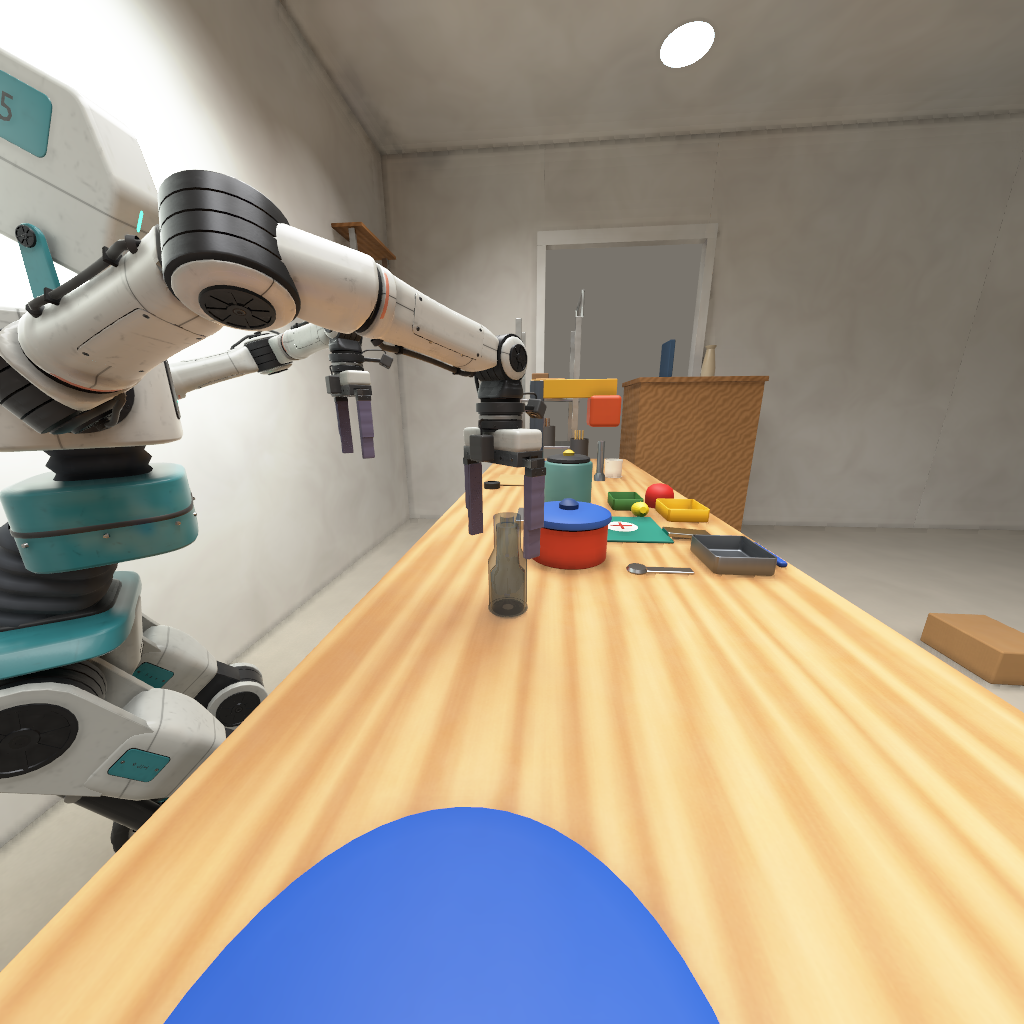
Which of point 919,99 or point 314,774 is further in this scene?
point 919,99

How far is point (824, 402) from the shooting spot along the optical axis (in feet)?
10.56

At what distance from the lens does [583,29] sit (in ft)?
6.67

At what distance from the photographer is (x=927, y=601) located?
7.028ft

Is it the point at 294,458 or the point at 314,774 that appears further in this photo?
the point at 294,458

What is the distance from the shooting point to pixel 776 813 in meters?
0.32

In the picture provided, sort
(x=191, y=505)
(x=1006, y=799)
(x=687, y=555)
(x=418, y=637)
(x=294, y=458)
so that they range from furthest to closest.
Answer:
1. (x=294, y=458)
2. (x=687, y=555)
3. (x=191, y=505)
4. (x=418, y=637)
5. (x=1006, y=799)

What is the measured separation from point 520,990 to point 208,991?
16.9cm

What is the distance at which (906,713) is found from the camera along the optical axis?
16.40 inches

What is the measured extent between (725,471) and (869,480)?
1.67 m

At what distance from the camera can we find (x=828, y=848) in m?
0.29

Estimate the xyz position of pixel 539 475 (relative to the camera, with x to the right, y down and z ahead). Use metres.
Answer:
(0.036, -0.048, 0.498)

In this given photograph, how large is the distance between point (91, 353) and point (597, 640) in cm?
63.7

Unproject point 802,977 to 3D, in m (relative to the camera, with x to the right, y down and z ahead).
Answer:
(0.173, 0.278, 0.224)

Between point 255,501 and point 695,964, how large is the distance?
81.48 inches

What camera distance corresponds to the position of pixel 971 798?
32.6 cm

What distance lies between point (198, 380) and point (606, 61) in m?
3.02

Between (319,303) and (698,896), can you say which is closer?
(698,896)

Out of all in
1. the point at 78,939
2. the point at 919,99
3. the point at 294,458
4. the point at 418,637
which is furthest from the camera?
the point at 919,99

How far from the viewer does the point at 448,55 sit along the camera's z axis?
7.150 ft

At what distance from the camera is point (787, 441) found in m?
3.33

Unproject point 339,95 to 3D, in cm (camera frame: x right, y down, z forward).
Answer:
(-111.4, -269.0, 242.8)

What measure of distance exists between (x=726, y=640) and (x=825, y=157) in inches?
162.23
